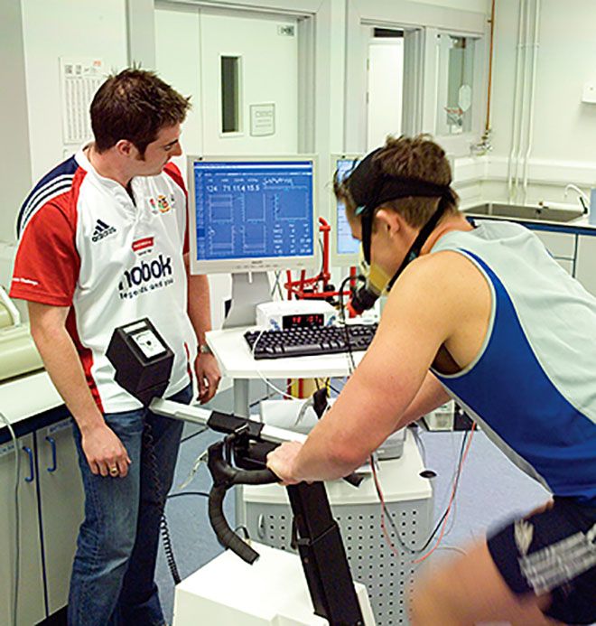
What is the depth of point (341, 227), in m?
2.805
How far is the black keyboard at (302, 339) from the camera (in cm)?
240.4
